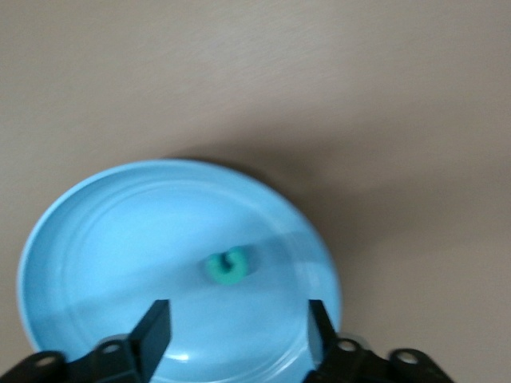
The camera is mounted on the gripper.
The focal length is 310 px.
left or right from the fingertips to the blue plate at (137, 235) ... left
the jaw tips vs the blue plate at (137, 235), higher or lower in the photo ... lower
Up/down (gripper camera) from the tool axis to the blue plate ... up
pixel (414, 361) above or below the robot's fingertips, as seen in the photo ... below
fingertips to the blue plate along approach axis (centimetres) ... 3.5
